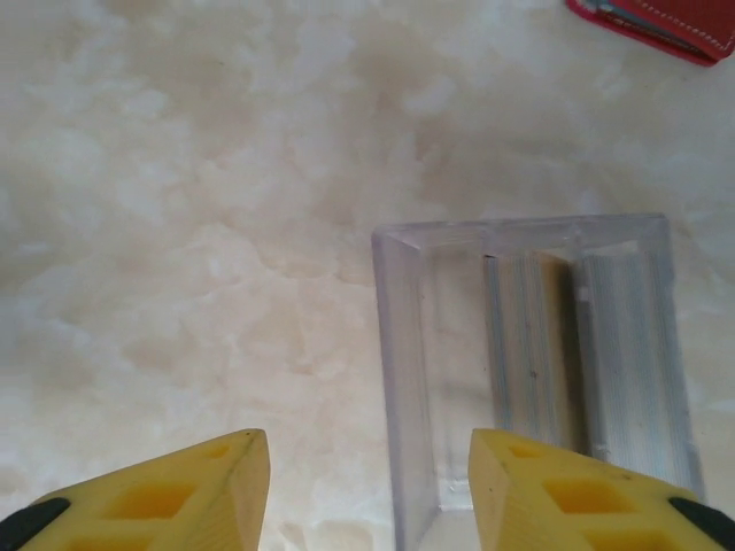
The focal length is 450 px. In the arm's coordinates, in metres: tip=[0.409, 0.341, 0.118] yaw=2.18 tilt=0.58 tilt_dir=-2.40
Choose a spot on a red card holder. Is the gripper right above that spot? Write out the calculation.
Red card holder: pixel (693, 29)
Going straight down, the gripper lands at: (388, 391)
Gap right in the image: about 0.131 m
Gap up in the image: about 0.153 m
Image right, in the arm's axes = (cos(yaw), sin(yaw)) = (cos(2.18), sin(2.18)) = (-0.572, 0.820)
Image up, in the arm's axes = (-sin(yaw), cos(yaw)) = (-0.820, -0.572)
Move = gap right * image right + gap up * image up = 0.131 * (-0.572, 0.820) + 0.153 * (-0.820, -0.572) = (-0.200, 0.020) m
New position = tip + move = (0.409, 0.341) + (-0.200, 0.020) = (0.209, 0.361) m
Distance to move = sqrt((-0.200)^2 + 0.020^2) = 0.201 m
Lined up (within 0.02 m)? 0.201 >= 0.02, so no
